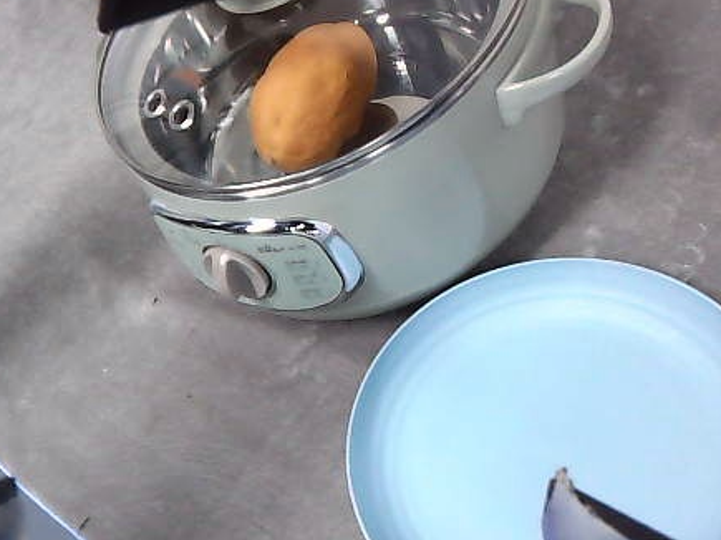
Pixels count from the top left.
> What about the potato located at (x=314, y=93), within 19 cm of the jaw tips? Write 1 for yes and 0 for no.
0
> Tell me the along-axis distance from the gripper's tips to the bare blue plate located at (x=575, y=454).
About 0.208 m, forward only.
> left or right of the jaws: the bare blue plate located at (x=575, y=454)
Right for the bare blue plate located at (x=575, y=454).
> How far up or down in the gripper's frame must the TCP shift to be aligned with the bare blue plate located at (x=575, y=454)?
You'd move 0.106 m down.
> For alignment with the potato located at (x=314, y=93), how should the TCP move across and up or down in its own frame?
The gripper should go 0.016 m right and 0.057 m up.
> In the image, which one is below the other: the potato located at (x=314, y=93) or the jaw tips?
In the image, the jaw tips are below the potato located at (x=314, y=93).
